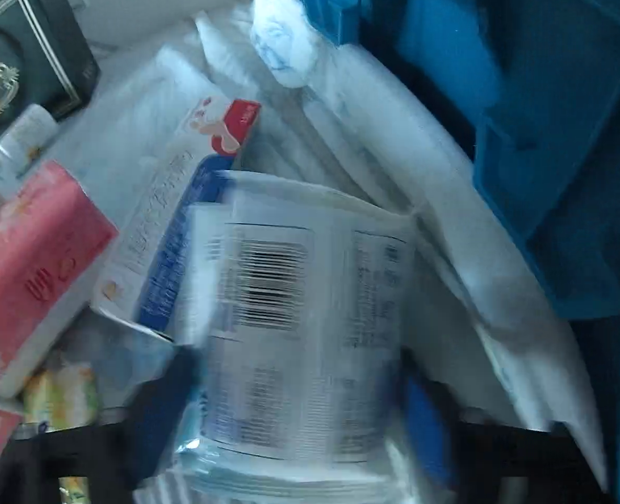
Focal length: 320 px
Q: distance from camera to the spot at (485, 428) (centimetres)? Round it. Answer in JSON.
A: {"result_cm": 6}
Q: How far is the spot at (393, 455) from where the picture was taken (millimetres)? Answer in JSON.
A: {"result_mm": 96}
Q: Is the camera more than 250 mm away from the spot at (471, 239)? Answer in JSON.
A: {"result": false}
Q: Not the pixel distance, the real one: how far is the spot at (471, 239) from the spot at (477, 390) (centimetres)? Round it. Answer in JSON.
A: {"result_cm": 6}
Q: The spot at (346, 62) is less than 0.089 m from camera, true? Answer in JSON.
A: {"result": false}
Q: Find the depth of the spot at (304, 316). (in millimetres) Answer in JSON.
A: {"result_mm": 102}
